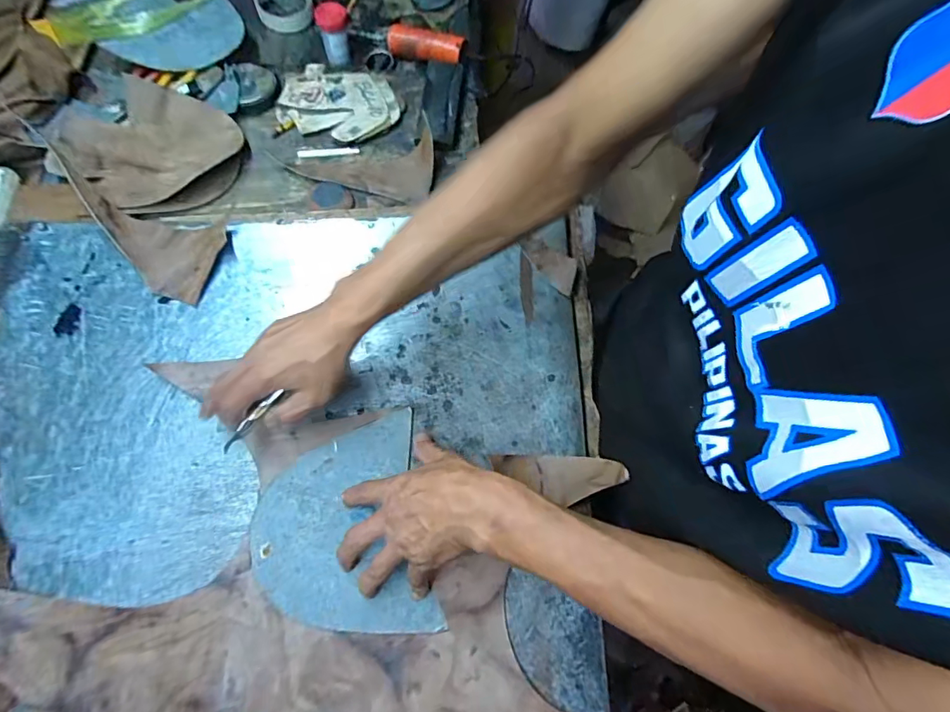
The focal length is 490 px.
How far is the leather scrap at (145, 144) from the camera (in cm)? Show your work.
Edges: (100, 194), (222, 111)
Real size ≈ 19.0 cm
Size in pixels = √((222 − 100)² + (194 − 111)²) = 148 px
Depth = focal length × real size / size in pixels = 490 × 19.0 / 148 = 62.9 cm
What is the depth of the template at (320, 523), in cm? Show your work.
Edges: (396, 408), (396, 634)
Real size ≈ 20.6 cm
Size in pixels = 634 − 408 = 226 px
Depth = focal length × real size / size in pixels = 490 × 20.6 / 226 = 44.7 cm
